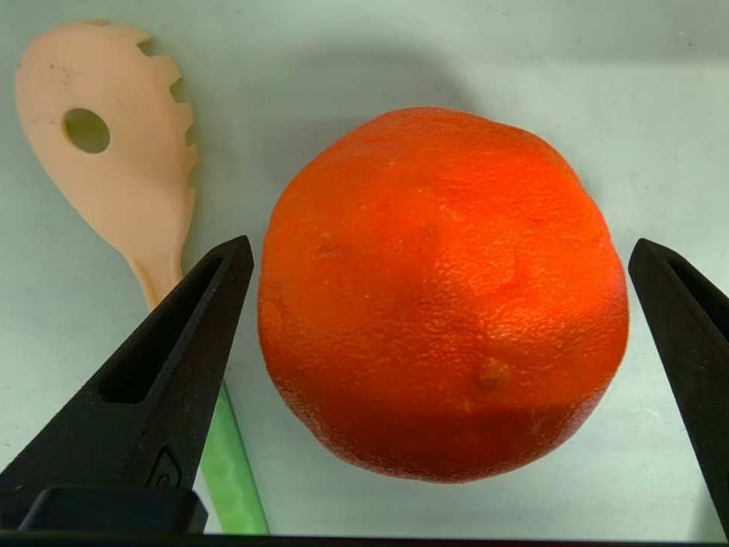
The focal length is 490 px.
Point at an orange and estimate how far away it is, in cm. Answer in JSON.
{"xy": [444, 306], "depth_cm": 6.7}
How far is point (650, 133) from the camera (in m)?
0.14
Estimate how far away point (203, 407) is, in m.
0.09
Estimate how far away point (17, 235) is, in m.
0.14
